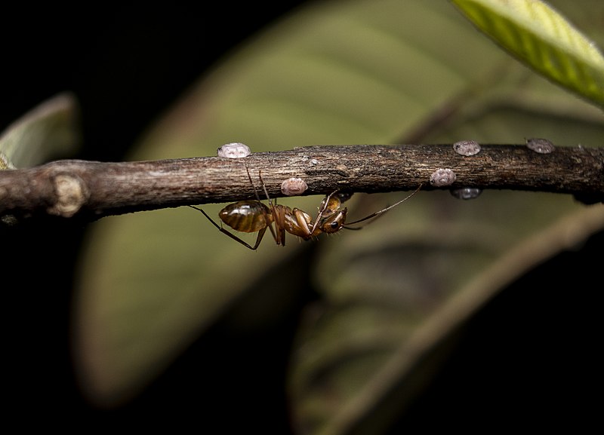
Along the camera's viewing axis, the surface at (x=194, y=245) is 53 mm out.
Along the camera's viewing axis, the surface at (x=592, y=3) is 51 mm out.
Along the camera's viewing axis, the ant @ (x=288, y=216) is 50 mm out.
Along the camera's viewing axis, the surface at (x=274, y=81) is 52 mm out.
